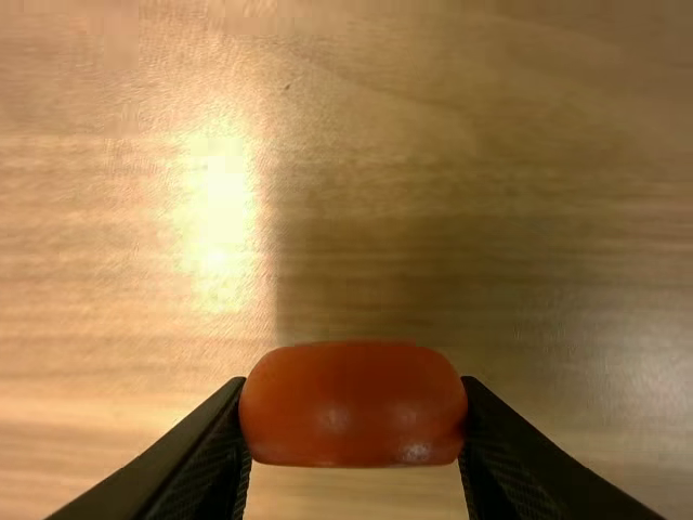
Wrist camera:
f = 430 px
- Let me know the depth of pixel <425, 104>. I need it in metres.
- Somewhere near 0.089 metres.
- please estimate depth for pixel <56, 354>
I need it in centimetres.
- About 11.5 centimetres.
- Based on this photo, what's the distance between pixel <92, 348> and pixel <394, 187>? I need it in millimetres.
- Roughly 91 millimetres in a straight line.
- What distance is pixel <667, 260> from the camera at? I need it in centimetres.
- Looks like 10.3 centimetres.
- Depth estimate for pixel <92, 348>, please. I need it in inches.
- Somewhere near 4.5 inches.
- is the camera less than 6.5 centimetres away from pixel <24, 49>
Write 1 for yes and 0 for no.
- 0
